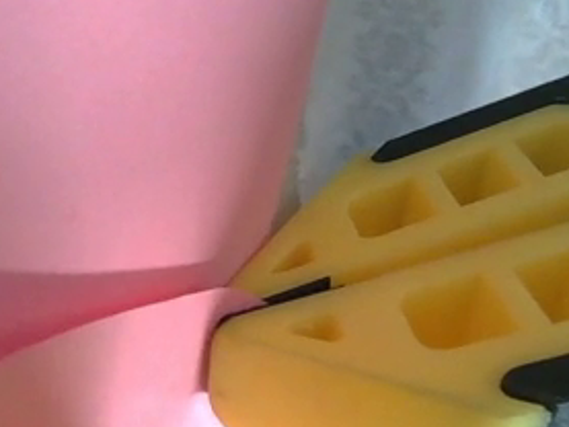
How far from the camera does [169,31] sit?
84mm

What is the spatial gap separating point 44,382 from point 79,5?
0.117 feet

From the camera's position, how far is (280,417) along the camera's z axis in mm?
98

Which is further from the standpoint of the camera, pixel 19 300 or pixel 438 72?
pixel 438 72

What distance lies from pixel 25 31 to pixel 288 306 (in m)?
0.050

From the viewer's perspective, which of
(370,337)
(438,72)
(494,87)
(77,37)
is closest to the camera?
(77,37)

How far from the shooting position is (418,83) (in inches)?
6.15

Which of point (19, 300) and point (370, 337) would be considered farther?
point (370, 337)

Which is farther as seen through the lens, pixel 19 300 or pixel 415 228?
pixel 415 228

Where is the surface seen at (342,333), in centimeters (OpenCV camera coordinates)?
(0.6, 1.4, 9.5)

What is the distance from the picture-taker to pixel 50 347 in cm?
7.5

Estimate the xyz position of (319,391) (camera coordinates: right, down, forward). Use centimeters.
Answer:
(0.4, 2.0, 9.2)

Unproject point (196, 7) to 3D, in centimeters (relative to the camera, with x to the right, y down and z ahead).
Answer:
(-1.0, -2.2, 8.7)

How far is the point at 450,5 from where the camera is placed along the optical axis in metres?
0.161

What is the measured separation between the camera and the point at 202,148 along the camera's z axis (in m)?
0.094

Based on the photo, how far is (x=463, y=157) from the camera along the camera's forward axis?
118mm

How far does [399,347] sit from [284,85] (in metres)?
0.039

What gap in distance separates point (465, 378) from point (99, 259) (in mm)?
39

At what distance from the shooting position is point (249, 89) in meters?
0.101

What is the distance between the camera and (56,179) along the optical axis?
7.3cm

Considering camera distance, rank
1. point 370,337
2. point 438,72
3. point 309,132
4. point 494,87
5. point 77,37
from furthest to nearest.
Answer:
point 494,87
point 438,72
point 309,132
point 370,337
point 77,37

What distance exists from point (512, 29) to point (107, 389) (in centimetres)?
15.2

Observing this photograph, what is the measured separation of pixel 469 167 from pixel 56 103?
66mm
